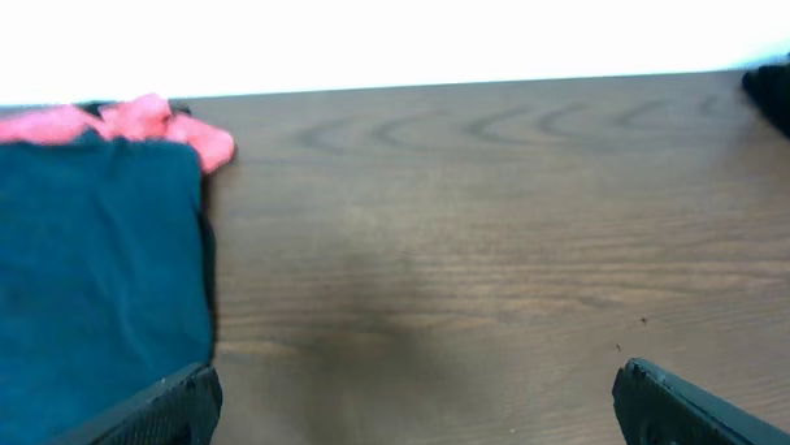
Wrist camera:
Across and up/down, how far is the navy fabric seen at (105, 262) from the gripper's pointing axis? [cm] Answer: 24.5 centimetres left, then 9.1 centimetres down.
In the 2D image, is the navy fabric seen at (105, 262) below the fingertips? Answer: No.
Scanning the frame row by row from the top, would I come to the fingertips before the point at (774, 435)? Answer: Yes.
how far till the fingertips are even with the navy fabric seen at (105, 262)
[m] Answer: 0.213 metres.
